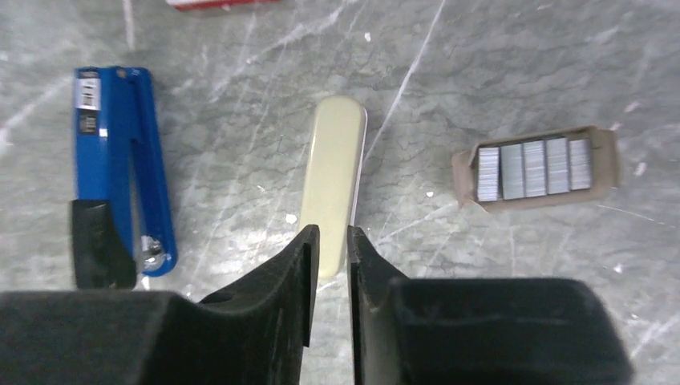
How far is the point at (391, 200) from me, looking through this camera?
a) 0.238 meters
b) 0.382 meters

a)

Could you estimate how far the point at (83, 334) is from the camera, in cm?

3.1 centimeters.

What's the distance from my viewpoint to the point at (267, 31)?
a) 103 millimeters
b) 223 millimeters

b)

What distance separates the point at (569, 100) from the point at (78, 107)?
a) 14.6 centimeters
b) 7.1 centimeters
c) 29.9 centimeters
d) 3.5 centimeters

c)

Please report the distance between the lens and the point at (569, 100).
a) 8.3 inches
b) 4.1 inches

a)

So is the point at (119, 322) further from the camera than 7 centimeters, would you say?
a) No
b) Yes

a)

